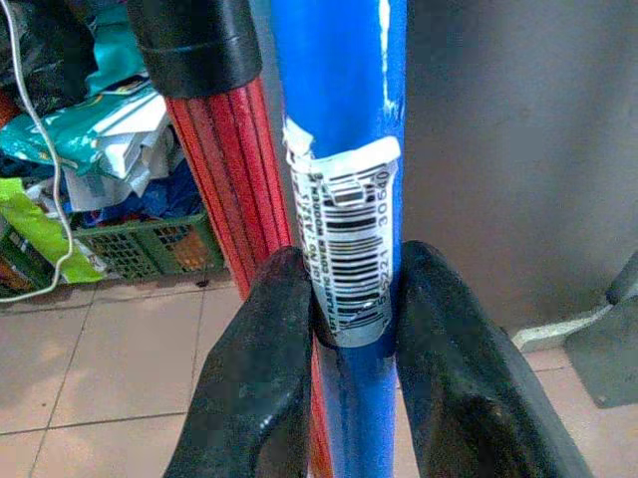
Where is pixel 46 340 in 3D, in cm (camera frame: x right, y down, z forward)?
(-64.0, 24.8, 94.7)

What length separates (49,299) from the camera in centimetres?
102.3

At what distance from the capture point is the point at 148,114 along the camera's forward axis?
597mm

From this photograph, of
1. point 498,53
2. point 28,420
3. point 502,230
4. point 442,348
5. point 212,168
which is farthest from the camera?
point 28,420

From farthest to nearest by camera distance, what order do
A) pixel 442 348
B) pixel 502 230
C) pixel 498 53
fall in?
pixel 502 230 > pixel 498 53 > pixel 442 348

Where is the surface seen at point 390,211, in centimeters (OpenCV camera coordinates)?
(1.2, -0.4, 6.8)

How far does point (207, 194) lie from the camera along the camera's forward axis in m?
0.097

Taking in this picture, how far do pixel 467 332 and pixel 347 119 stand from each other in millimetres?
39

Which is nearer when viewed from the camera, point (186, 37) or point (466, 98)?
point (186, 37)

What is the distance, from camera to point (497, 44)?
1.169ft

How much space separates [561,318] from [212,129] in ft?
2.727

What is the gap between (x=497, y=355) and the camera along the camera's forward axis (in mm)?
62

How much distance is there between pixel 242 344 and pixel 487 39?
0.382m

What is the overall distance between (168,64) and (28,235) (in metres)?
0.969

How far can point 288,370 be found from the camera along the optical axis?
6.0 cm

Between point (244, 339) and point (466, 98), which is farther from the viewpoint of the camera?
point (466, 98)

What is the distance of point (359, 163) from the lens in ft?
0.205

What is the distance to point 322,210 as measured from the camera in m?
0.067

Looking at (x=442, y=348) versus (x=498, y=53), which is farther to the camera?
(x=498, y=53)

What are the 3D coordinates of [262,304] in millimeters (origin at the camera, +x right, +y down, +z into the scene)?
(-9, 12, 69)

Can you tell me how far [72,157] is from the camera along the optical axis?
23.44 inches

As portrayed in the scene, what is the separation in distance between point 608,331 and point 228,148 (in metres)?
0.877

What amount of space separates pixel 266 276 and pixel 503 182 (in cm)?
46.7
